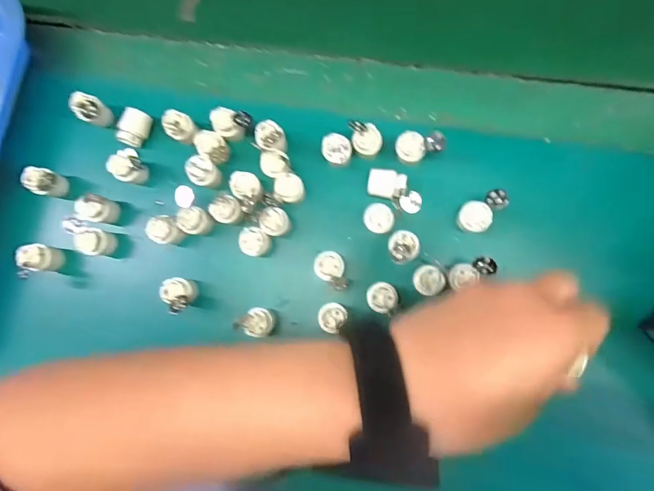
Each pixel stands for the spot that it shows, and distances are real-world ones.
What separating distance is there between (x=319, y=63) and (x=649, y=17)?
279 millimetres

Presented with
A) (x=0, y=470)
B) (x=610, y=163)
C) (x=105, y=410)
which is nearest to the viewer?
(x=0, y=470)

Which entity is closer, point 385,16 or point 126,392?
point 126,392

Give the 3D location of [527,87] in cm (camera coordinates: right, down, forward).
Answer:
(15.7, -12.4, 30.8)

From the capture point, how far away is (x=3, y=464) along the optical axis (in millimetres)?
171

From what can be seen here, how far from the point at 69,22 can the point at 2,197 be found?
0.558 feet

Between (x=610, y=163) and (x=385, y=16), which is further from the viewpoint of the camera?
(x=385, y=16)

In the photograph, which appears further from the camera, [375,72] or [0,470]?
[375,72]

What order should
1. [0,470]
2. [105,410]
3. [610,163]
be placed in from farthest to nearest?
[610,163], [105,410], [0,470]

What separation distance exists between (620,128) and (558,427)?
0.235m

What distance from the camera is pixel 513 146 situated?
31.3 centimetres

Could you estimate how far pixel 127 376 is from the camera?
0.770 ft

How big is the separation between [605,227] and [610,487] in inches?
7.37

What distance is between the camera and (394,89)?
32.4 cm

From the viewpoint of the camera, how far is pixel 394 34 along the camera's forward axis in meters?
0.368

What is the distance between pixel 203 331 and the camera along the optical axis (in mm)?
402

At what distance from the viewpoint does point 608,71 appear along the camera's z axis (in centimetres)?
34.3

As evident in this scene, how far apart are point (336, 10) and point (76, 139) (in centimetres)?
26.5

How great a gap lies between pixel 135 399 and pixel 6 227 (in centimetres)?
24.1

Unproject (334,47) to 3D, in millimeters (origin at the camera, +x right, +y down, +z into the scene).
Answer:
(7, -182, 362)

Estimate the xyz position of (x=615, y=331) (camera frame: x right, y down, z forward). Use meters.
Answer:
(0.215, 0.064, 0.293)

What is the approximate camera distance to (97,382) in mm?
223

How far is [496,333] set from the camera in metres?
0.182
